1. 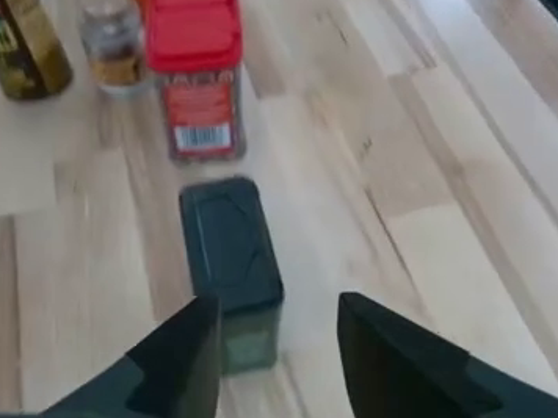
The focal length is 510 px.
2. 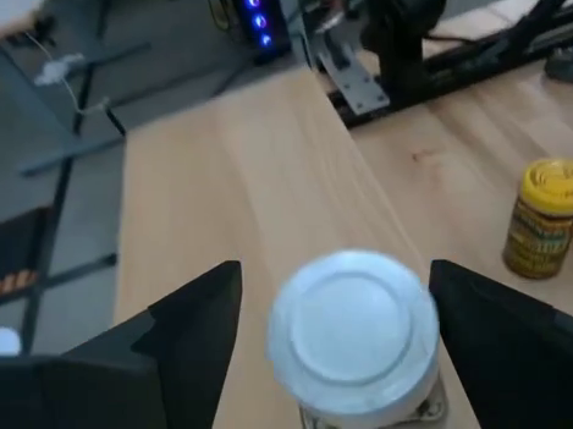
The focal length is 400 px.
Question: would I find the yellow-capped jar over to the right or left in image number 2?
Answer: right

